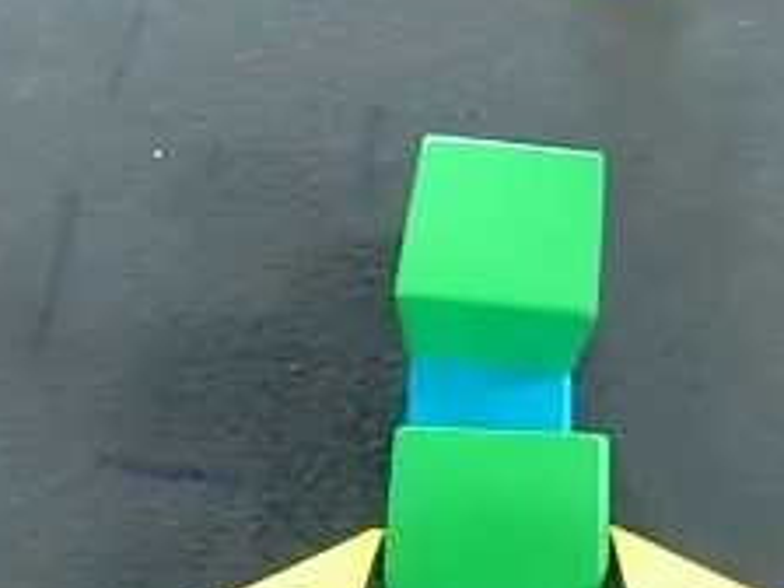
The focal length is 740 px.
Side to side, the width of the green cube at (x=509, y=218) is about 0.030 m.
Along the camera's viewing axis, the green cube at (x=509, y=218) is 0.114 m out.
